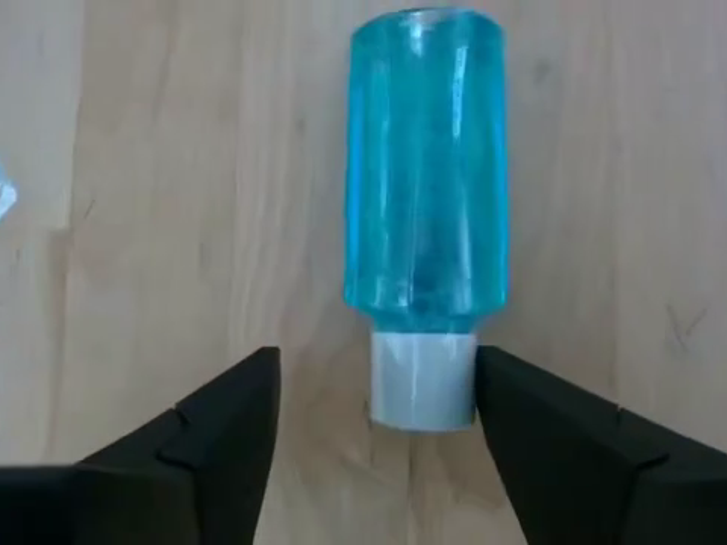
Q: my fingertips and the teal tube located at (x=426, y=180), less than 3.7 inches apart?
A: Yes
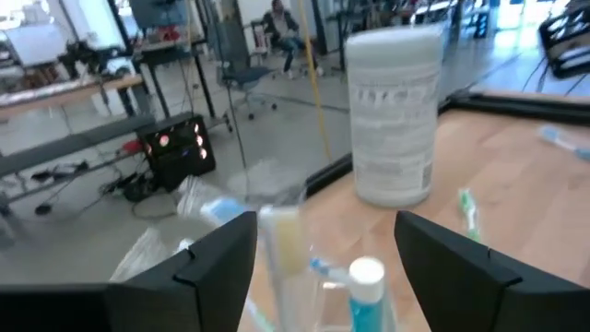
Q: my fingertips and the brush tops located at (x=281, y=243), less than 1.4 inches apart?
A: No
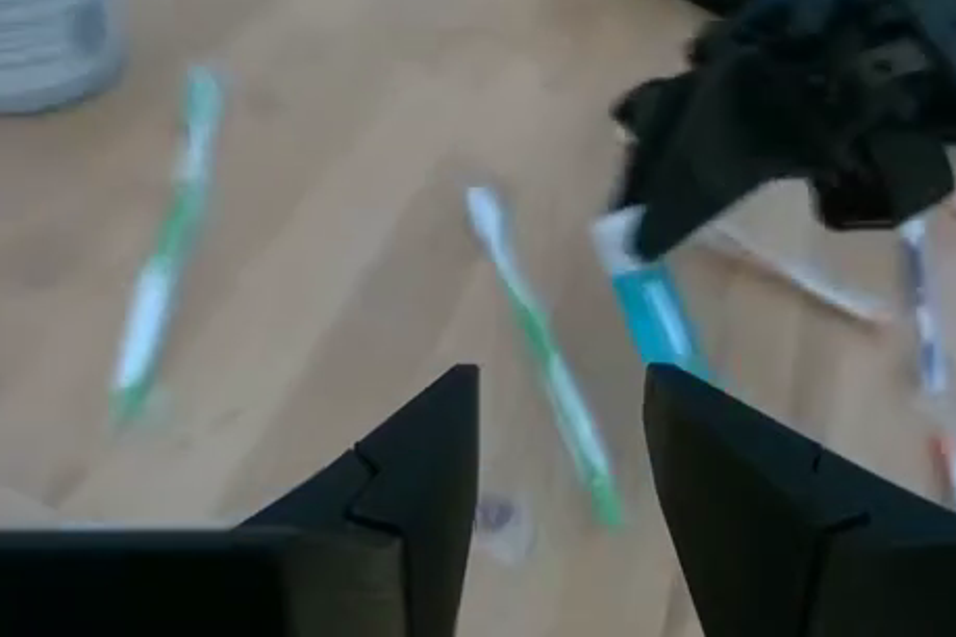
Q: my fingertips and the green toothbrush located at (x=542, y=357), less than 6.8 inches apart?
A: No
